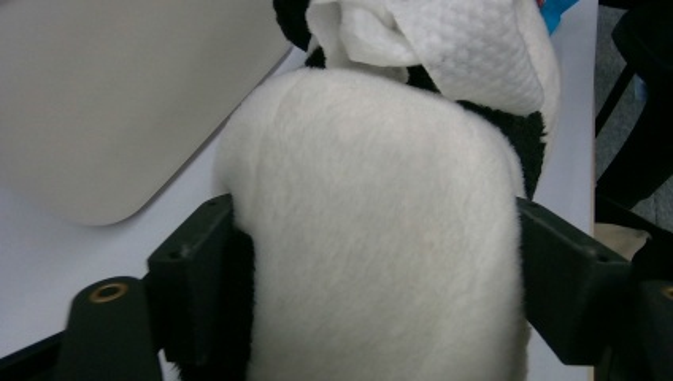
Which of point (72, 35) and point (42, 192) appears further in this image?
point (42, 192)

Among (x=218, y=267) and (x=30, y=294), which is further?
(x=30, y=294)

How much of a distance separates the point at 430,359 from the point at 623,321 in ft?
0.121

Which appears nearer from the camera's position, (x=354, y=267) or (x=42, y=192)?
(x=354, y=267)

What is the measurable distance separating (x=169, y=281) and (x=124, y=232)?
0.199 meters

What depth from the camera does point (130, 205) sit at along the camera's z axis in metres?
0.223

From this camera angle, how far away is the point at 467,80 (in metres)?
0.101

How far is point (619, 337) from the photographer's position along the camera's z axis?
64mm

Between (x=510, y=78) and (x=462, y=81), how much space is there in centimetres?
2.3

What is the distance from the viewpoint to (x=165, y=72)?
7.75 inches

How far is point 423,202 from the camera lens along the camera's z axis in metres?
0.077

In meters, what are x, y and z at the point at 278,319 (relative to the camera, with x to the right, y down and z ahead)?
(-0.013, 0.029, 0.077)

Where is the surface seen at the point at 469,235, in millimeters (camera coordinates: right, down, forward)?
(29, 10, 77)

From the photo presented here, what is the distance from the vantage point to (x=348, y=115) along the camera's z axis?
0.262 feet

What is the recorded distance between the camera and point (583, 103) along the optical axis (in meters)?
0.280

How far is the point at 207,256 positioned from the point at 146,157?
17.5cm

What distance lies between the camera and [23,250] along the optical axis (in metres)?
0.226
